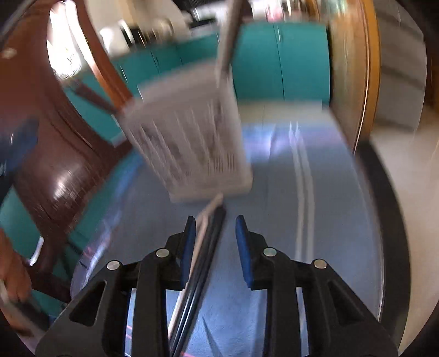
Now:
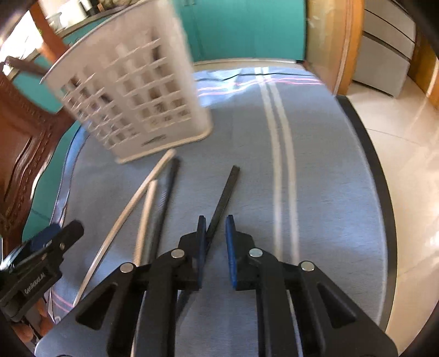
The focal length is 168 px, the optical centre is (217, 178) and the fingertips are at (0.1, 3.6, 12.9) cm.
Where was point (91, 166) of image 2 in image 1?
[144, 196]
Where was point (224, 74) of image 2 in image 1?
[261, 128]
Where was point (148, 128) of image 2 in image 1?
[203, 174]
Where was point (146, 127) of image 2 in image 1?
[202, 173]
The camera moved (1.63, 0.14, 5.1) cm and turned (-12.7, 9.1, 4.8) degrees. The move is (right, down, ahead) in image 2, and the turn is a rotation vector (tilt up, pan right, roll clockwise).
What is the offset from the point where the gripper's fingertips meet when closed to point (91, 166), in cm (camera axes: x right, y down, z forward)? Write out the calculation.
In image 1: (144, 196)
Lens distortion: too large to triangulate
Estimated depth: about 19.5 cm
Right of the camera: about -18.4 cm
Down from the camera: about -1.8 cm
Offset = (right, down, depth) - fingertips = (-18.4, -1.8, 19.5) - (0.1, 3.6, 12.9) = (-18.5, -5.4, 6.6) cm
If I closed now, would that point be between the fingertips? no
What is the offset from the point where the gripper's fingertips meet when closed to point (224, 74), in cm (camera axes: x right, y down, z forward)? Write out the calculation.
In image 1: (261, 128)
Lens distortion: too large to triangulate
Estimated depth: about 23.4 cm
Right of the camera: about 1.1 cm
Down from the camera: about -16.9 cm
Offset = (right, down, depth) - fingertips = (1.1, -16.9, 23.4) - (0.1, 3.6, 12.9) = (1.0, -20.5, 10.5) cm
If I closed now, would that point be between the fingertips? no
